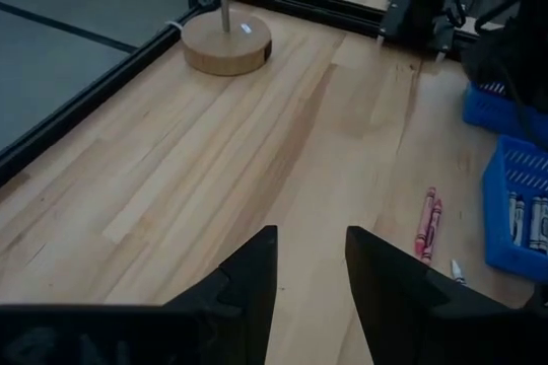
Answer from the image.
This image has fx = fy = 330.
[INFO] viewer distance to the grey-white crayon near column 536, row 222 (cm): 36.0
[INFO] TCP lateral offset to the white crayon near column 520, row 208 (cm): right: 25.9
[INFO] approach-axis distance from fingertips to the white crayon near column 520, row 208 (cm): 24.6
[INFO] the grey-white crayon near column 536, row 222 lateral offset from the jaws (cm): right: 26.8
